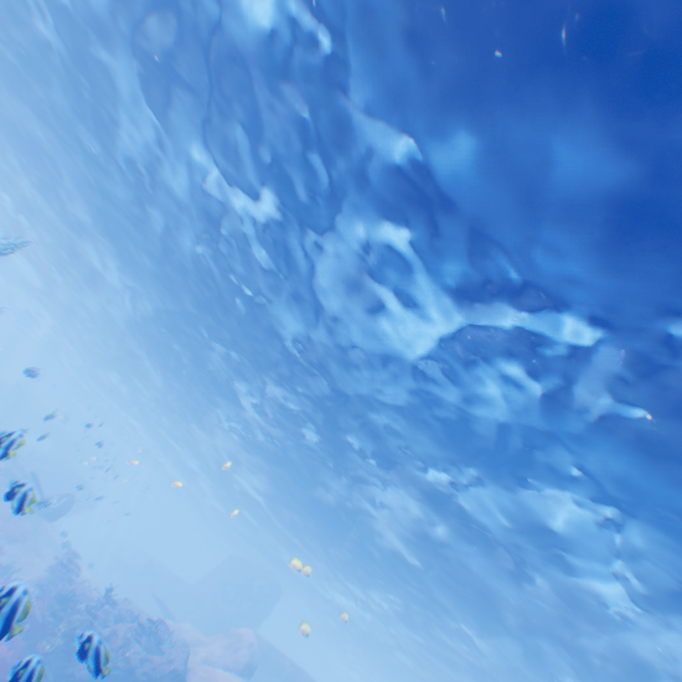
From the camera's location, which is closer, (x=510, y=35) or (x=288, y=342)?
(x=510, y=35)

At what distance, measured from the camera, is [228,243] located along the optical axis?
15.4 meters

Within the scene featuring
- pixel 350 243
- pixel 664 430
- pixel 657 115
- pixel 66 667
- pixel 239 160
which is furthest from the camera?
pixel 66 667

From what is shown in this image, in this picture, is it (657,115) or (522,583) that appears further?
(522,583)

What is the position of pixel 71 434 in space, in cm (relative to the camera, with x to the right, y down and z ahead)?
(-3354, 1165, 5166)

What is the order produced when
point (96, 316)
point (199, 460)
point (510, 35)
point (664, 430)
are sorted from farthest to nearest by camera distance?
point (199, 460) > point (96, 316) > point (664, 430) > point (510, 35)

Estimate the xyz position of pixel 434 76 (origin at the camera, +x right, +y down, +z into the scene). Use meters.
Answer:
(1.89, -5.30, 7.80)

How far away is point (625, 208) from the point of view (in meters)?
7.01

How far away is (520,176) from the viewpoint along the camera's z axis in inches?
308

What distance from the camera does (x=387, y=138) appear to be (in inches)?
359

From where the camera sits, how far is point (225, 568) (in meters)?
41.8

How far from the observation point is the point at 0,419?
46.5 meters

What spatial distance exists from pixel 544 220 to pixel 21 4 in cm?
1986

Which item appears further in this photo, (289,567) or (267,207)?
(289,567)

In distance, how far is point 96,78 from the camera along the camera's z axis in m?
14.8

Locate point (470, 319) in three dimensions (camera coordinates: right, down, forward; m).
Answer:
(3.50, -0.59, 10.47)

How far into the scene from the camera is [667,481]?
950cm

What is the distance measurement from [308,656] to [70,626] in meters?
73.8

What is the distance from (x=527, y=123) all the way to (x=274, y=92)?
21.4ft

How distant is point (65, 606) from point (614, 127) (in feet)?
78.1

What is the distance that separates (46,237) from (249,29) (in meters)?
25.8

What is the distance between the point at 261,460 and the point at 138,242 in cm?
1559

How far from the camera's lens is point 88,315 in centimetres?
3305
